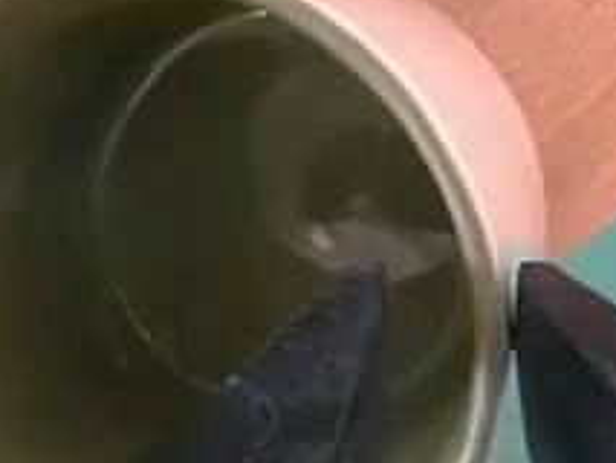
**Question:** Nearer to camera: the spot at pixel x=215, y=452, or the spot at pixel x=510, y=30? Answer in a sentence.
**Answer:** It's the spot at pixel x=215, y=452.

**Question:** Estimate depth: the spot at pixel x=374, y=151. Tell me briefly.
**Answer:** About 7 inches from the camera.

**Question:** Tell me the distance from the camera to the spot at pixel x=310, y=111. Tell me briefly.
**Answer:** Somewhere near 7 inches.

